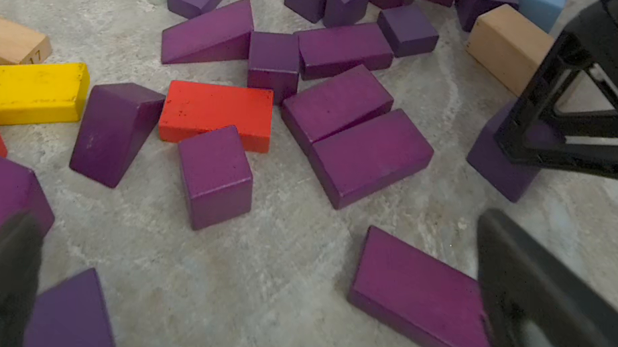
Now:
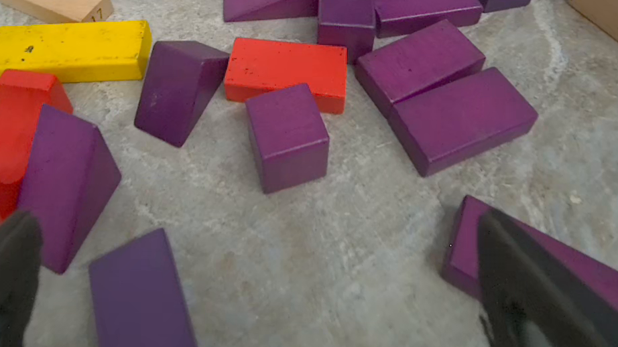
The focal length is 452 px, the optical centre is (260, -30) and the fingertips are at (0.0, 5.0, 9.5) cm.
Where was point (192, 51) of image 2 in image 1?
[128, 95]
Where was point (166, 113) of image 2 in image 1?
[101, 155]
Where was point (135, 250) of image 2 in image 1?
[66, 290]
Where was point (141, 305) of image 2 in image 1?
[70, 343]
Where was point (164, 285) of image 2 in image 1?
[95, 322]
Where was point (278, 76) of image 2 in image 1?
[209, 118]
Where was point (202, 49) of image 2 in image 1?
[138, 92]
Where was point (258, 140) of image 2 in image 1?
[188, 180]
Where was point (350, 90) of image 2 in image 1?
[276, 130]
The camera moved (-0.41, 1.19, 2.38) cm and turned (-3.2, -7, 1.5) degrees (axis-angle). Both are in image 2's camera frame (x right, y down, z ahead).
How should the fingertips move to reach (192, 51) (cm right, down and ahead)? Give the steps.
Same point in image 1: (128, 95)
Lens distortion: small, but non-square pixels can throw off triangulation
Depth: about 22.5 cm
Right of the camera: about -3.4 cm
Down from the camera: about 3.8 cm
From the fingertips = (right, down, depth) - fingertips = (-3.4, 3.8, 22.5) - (0.0, 5.0, 9.5) = (-3.4, -1.2, 13.0) cm
Would closing now pinch that exact spot? no
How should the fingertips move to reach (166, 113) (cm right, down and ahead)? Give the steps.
Same point in image 1: (101, 155)
Lens distortion: small, but non-square pixels can throw off triangulation
Depth: about 21.8 cm
Right of the camera: about -4.5 cm
Down from the camera: about 6.5 cm
From the fingertips = (right, down, depth) - fingertips = (-4.5, 6.5, 21.8) - (0.0, 5.0, 9.5) = (-4.5, 1.5, 12.3) cm
Would closing now pinch that exact spot? no
